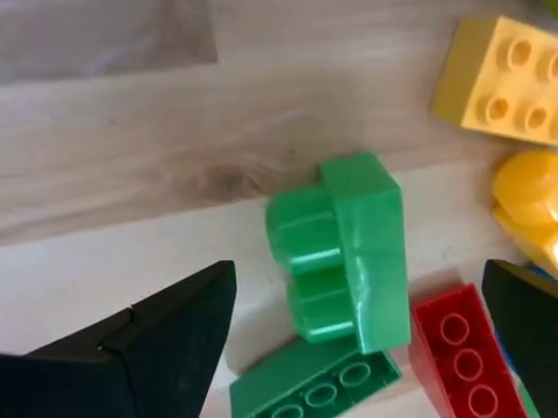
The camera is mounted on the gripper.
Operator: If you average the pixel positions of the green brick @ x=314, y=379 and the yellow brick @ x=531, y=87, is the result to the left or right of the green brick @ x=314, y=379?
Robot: Right
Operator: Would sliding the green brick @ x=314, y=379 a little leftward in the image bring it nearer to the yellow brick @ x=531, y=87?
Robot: No
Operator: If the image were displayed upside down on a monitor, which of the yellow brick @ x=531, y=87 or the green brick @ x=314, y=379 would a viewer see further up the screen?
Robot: The green brick
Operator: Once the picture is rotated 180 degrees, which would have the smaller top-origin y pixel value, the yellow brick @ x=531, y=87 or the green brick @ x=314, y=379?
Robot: The green brick
